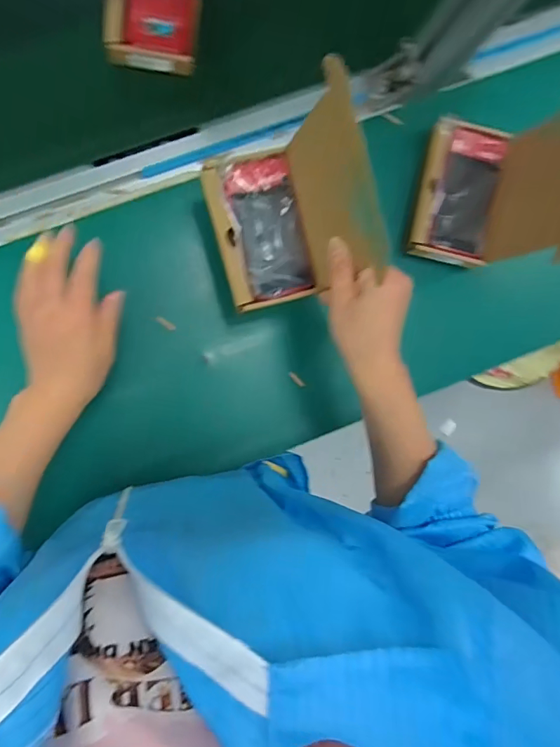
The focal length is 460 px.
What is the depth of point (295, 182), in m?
0.33
